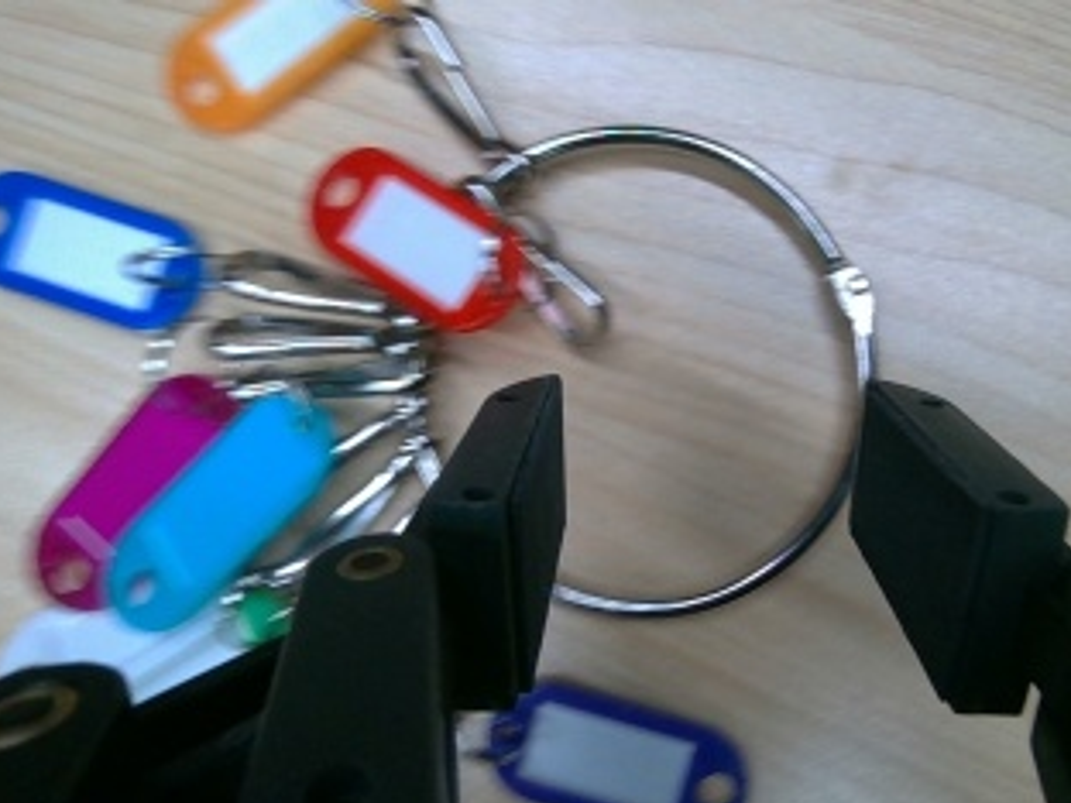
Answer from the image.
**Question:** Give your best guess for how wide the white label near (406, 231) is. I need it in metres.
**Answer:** 0.014m

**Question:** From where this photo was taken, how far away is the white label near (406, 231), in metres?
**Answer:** 0.132m

